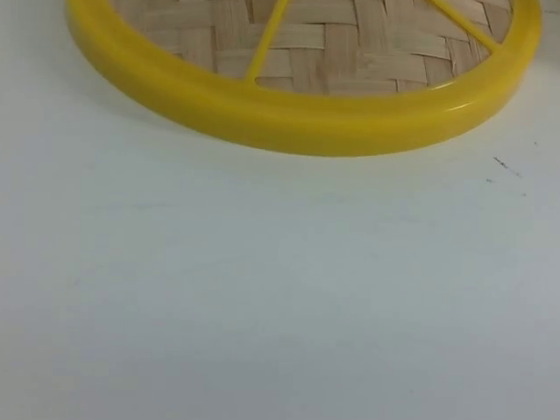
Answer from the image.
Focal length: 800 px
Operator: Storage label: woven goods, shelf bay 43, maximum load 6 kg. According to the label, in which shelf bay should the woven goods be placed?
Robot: The woven goods should be placed in shelf bay 43.
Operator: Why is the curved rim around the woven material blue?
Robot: The rim is yellow, not blue.
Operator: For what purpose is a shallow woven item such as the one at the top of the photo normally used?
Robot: Such an item is normally used to hold, serve or cover food or other small goods.
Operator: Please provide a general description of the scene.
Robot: Part of a round object with a smooth yellow rim and a woven, straw-coloured centre is visible at the top of the photo. It rests on a pale, mostly empty surface that bears a few small dark marks towards the right.
Operator: How far into the scene is point 136,171, counting from the camera? (Unit: millimeters) Tell me briefly.
Robot: The camera sees point 136,171 at a depth of 300 mm.
